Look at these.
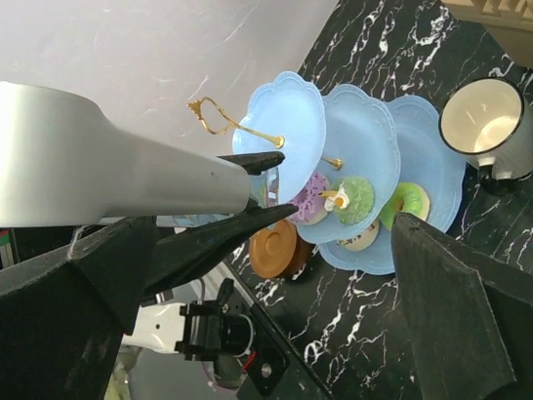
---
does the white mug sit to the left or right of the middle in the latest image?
right
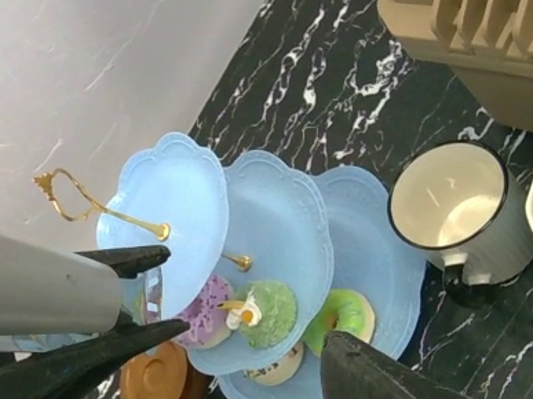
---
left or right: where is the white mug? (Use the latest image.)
right
